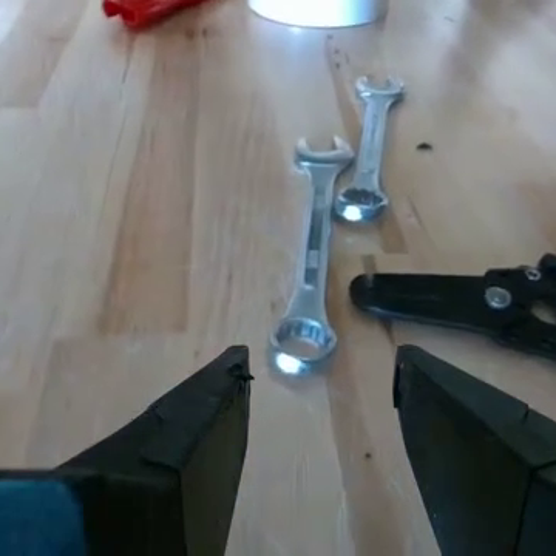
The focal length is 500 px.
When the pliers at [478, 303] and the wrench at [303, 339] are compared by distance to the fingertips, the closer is the wrench.
